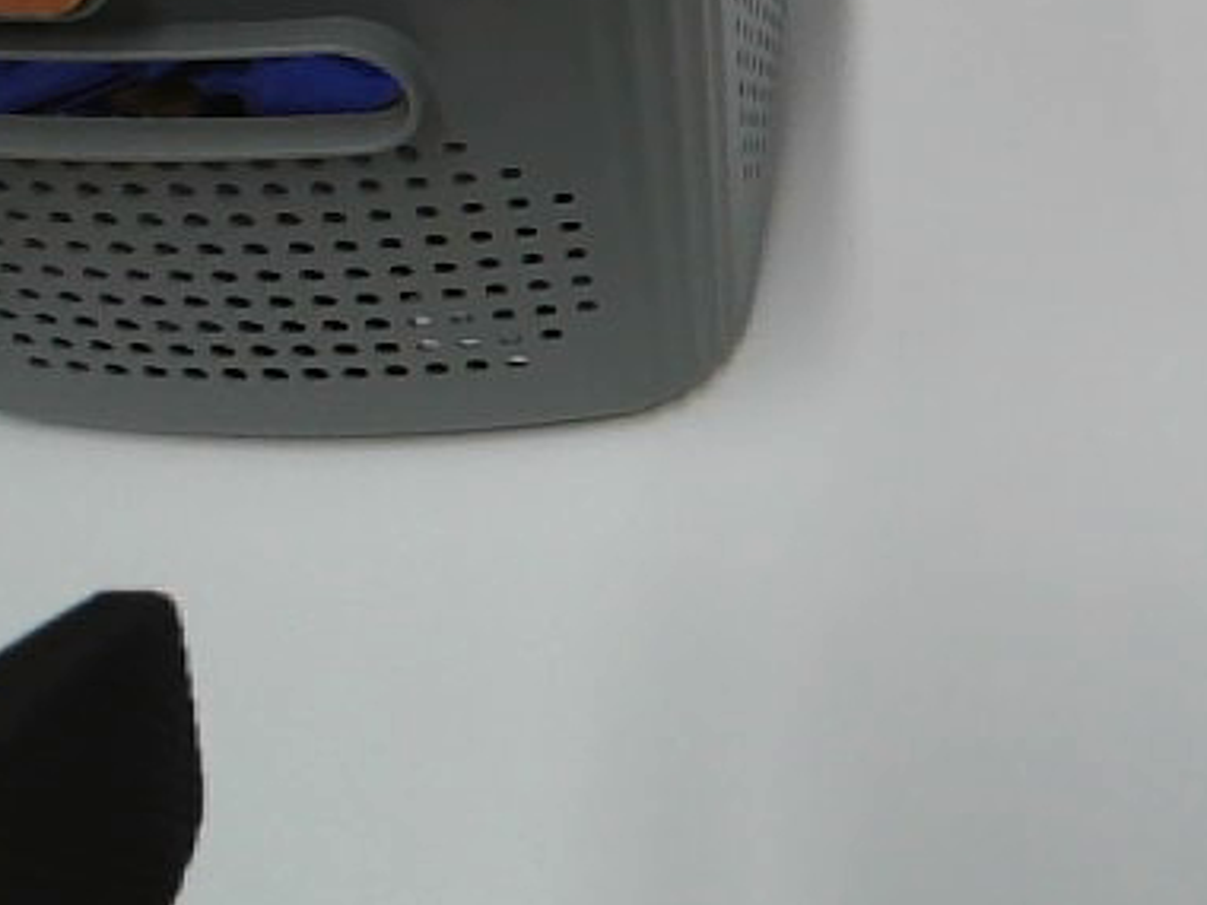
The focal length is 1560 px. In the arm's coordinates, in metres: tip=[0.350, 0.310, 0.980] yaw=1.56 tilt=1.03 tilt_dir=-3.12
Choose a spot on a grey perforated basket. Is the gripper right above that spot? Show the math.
Grey perforated basket: pixel (347, 198)
Where the gripper would land: below the image
Offset right in the image ≈ -0.109 m
Offset up in the image ≈ 0.182 m
Image right, in the arm's axes = (cos(yaw), sin(yaw)) = (cos(1.56), sin(1.56)) = (0.011, 1.000)
Image up, in the arm's axes = (-sin(yaw), cos(yaw)) = (-1.000, 0.011)
Move = offset right × image right + offset up × image up = -0.109 × (0.011, 1.000) + 0.182 × (-1.000, 0.011) = (-0.183, -0.107) m
New position = tip + move = (0.350, 0.310) + (-0.183, -0.107) = (0.167, 0.203) m
Distance to move = √((-0.183)² + (-0.107)²) = 0.212 m
Lined up (within 0.02 m)? 0.212 ≥ 0.02, so no
